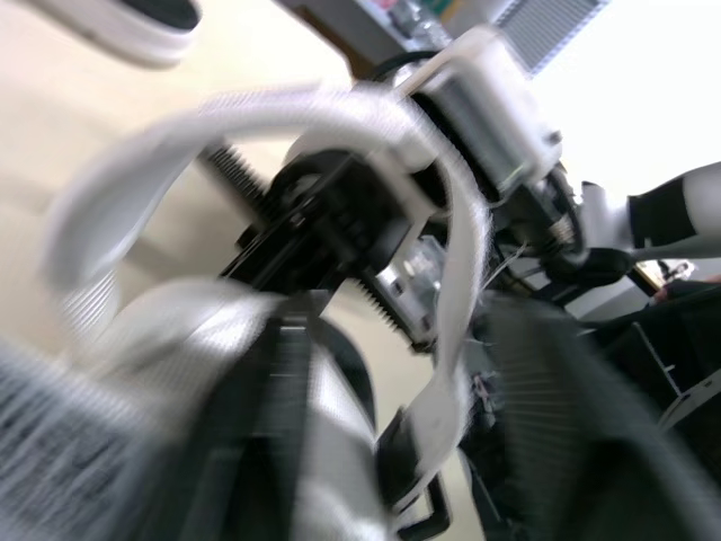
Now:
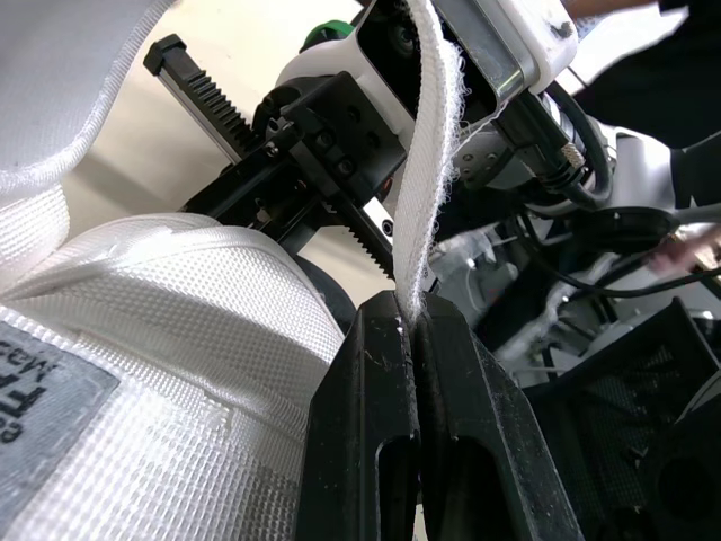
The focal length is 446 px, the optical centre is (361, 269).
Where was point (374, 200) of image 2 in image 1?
[387, 267]
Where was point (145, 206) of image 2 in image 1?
[163, 264]
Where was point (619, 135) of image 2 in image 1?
[583, 183]
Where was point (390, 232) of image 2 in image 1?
[399, 291]
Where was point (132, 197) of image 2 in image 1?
[150, 256]
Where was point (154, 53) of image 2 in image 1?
hidden
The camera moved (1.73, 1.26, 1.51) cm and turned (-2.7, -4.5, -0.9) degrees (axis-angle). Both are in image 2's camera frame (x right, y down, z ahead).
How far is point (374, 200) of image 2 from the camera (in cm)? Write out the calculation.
In image 1: (387, 267)
Lens distortion: small
With the camera's turn undone = (387, 267) rotated by (2.7, 4.5, 0.9) degrees = (423, 247)
Disparity in x = 423 − 374 = 49 px
Pixels from centre = 423 − 361 = 62 px
Depth = (focal length × move right − pixels from centre × move ahead) ÷ disparity = (446 × 1.73 − 62 × 1.51) ÷ 49 = (771.58 − 93.62) ÷ 49 = 677.96 ÷ 49 = 13.8 cm
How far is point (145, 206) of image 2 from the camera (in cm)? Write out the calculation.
In image 1: (163, 264)
Lens distortion: small
With the camera's turn undone = (163, 264) rotated by (2.7, 4.5, 0.9) degrees = (204, 241)
Disparity in x = 204 − 145 = 59 px
Pixels from centre = 204 − 361 = -157 px
Depth = (focal length × move right − pixels from centre × move ahead) ÷ disparity = (446 × 1.73 − (-157) × 1.51) ÷ 59 = (771.58 − (-237.07)) ÷ 59 = 1008.65 ÷ 59 = 17.1 cm
